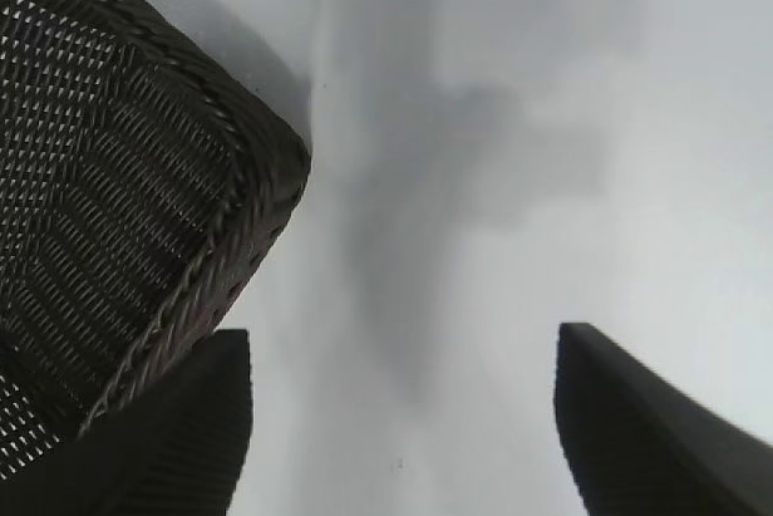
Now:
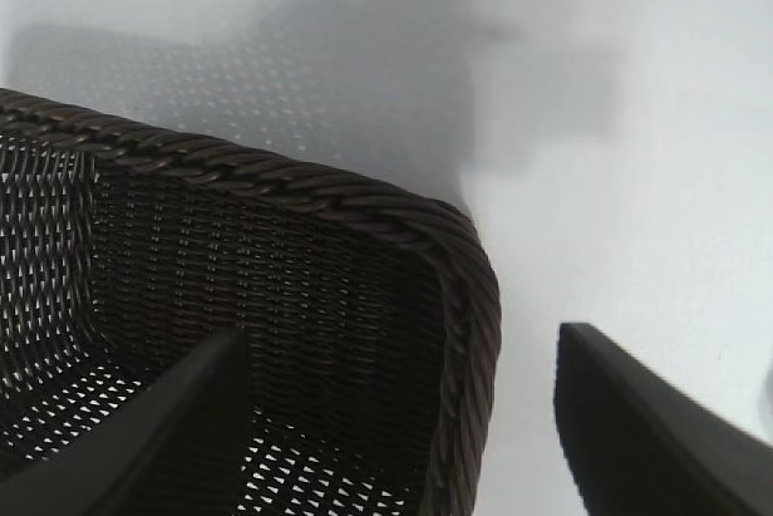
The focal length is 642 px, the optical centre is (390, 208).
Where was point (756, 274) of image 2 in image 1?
[741, 386]
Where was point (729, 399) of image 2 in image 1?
out of view
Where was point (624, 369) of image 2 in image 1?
on the gripper
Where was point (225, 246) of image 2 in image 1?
hidden
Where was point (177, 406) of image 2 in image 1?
on the gripper
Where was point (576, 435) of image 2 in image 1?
on the gripper
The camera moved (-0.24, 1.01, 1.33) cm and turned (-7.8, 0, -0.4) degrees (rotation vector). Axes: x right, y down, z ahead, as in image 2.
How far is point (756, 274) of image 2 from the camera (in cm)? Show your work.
Same point in image 1: (741, 386)
Lens distortion: small
Corrected for the turn = (741, 386) rotated by (7.8, 0, 0.4) degrees = (730, 297)
Disparity in x = 730 - 756 = -26 px
Pixels from centre = 730 - 390 = 340 px
Depth = (focal length * move right - pixels from centre * move ahead) / disparity = (642 * (-0.24) - 340 * 1.33) / (-26) = (-154.08 - 452.2) / (-26) = -606.28 / (-26) = 23.3 cm
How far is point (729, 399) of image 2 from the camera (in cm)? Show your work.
Same point in image 1: out of view, so can't triangulate
Depth ≈ 24.8 cm
